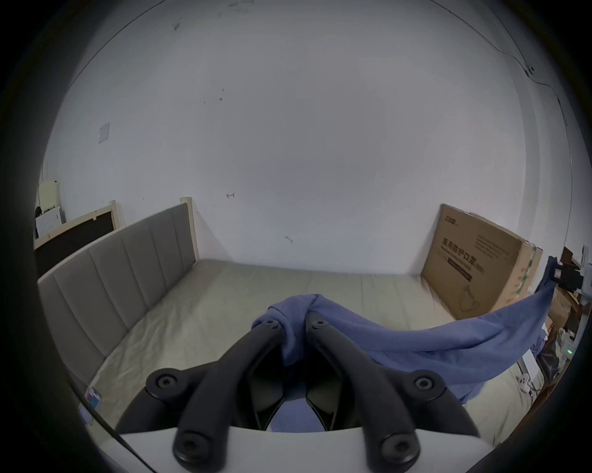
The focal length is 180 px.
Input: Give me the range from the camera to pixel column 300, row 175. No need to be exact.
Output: 83 cm
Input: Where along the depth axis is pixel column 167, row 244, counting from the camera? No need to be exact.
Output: 70 cm
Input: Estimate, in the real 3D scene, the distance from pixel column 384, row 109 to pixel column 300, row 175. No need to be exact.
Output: 58 cm
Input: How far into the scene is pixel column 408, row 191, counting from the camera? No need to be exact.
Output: 82 cm
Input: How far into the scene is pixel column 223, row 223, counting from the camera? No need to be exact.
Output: 94 cm
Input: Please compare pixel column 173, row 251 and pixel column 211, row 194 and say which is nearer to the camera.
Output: pixel column 173, row 251
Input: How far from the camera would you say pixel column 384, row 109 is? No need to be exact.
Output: 67 cm
